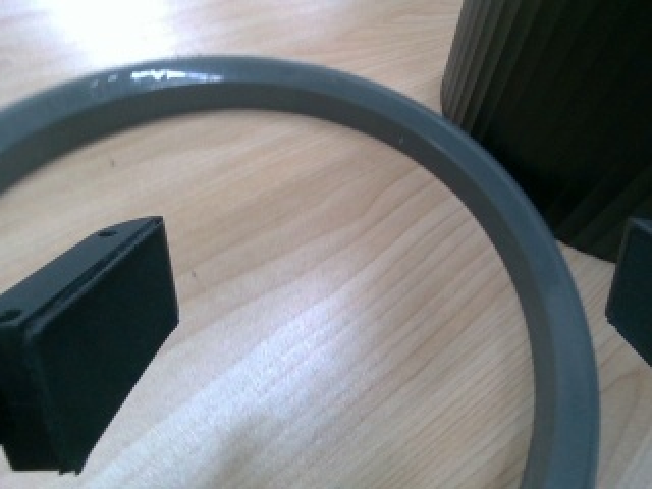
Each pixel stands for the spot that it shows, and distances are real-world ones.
(1) Q: distance between the spot at pixel (593,241) and the spot at pixel (115,451)? Reply in plain English.
Solution: Somewhere around 19.9 centimeters.
(2) camera to the spot at pixel (115,451) distance pls
Reply in plain English.
Solution: Its depth is about 14.5 centimeters.
(3) Give me the range from the camera to the spot at pixel (526,249). Reply in plain English.
Solution: The camera is 17.5 centimeters from the spot at pixel (526,249).
(4) Distance from the spot at pixel (51,278) to the spot at pixel (351,363)? Reply in plain English.
Solution: I get 11.3 centimeters.
(5) How far from the camera would you say the spot at pixel (184,98) is? Reply in plain English.
Solution: The depth is 22.1 centimeters.
(6) Depth to the spot at pixel (593,241), please. Reply in plain English.
Solution: It's about 18.4 centimeters away.
(7) The spot at pixel (286,104) and the spot at pixel (351,363): which of them is farther from the lens? Reply in plain English.
Solution: That would be the spot at pixel (286,104).
